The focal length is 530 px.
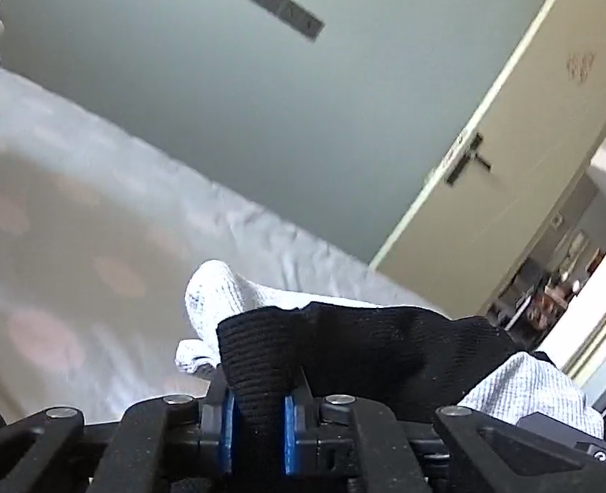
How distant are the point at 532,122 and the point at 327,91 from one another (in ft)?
3.181

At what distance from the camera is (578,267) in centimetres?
510.6

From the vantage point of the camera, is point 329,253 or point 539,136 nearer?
point 329,253

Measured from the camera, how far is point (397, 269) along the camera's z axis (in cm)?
231.4

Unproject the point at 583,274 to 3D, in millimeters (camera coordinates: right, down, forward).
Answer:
(2953, 290, 5021)

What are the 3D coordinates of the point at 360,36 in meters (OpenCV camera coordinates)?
(0.237, -0.822, 1.972)

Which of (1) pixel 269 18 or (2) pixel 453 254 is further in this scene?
(2) pixel 453 254

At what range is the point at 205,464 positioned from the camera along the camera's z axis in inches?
3.72

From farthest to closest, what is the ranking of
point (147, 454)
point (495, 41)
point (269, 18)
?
point (495, 41)
point (269, 18)
point (147, 454)

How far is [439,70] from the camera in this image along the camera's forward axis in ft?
6.854

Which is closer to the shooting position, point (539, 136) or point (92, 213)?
point (92, 213)

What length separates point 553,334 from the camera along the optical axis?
130.56 inches

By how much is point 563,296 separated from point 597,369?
2.789m

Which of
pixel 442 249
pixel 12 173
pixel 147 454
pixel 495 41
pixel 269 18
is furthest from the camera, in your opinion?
pixel 442 249

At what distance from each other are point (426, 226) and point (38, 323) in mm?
2013

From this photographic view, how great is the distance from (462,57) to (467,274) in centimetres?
100.8

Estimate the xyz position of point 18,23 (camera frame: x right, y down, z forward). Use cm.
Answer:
(-99.8, -80.1, 157.1)

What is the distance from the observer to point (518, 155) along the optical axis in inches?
89.17

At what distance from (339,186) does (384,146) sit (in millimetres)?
254

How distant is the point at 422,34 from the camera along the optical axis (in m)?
2.016

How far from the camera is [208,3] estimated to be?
5.811 feet

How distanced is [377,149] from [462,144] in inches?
14.44

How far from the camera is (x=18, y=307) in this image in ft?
1.329
